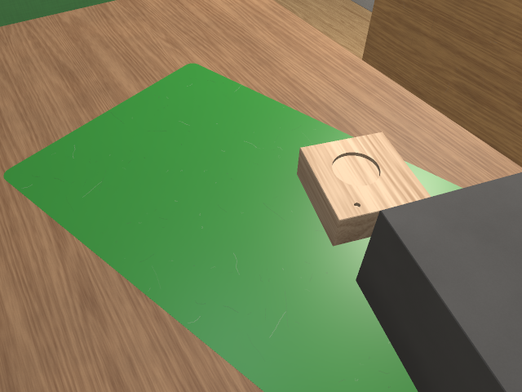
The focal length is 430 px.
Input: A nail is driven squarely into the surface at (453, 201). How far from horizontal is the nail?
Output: 90 degrees
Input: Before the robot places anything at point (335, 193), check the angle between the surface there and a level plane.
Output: 0 degrees
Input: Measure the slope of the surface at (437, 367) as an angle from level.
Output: 90 degrees
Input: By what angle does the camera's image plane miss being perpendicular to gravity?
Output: 42 degrees
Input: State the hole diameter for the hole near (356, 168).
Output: 4 cm
